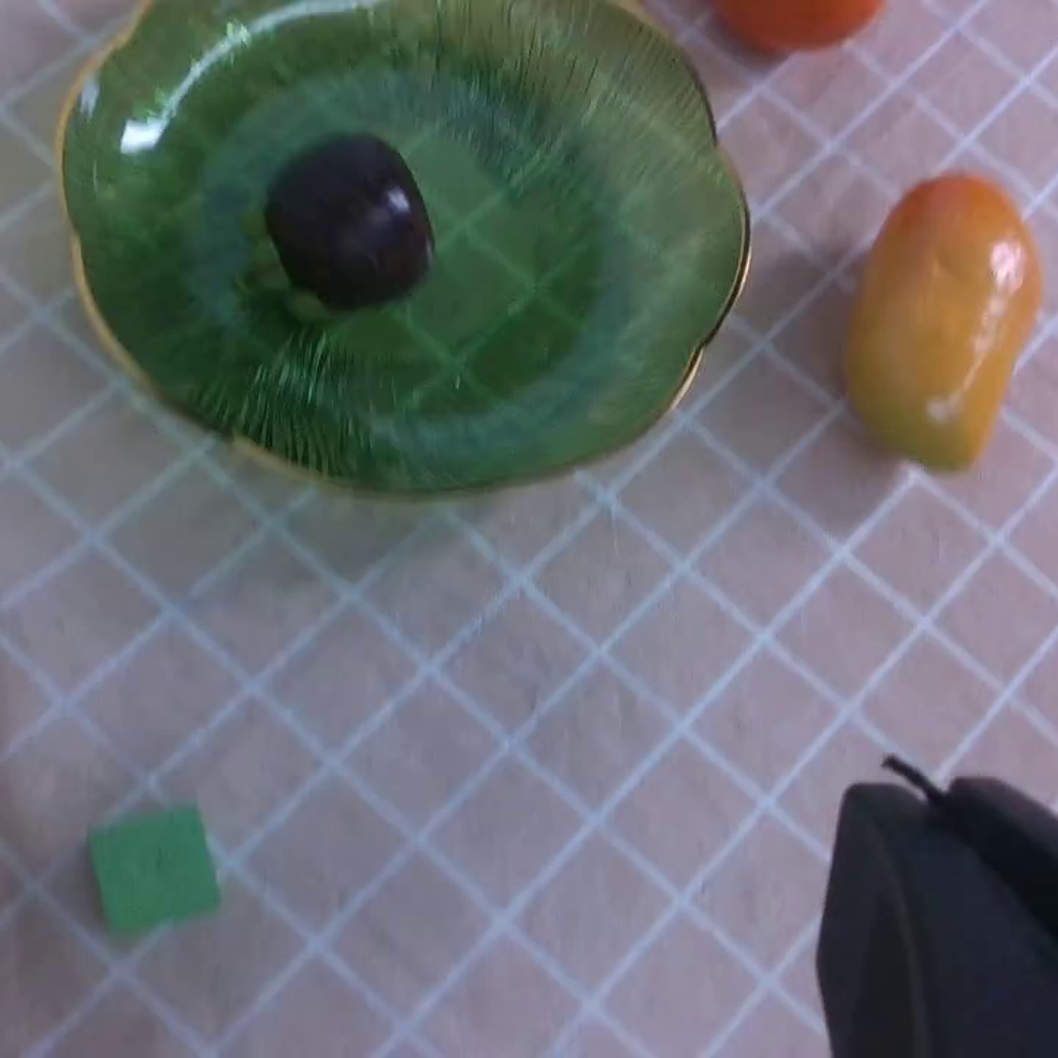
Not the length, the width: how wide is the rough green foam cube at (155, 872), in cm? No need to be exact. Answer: Around 3cm.
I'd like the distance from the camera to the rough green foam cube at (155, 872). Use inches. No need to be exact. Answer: Around 16in.
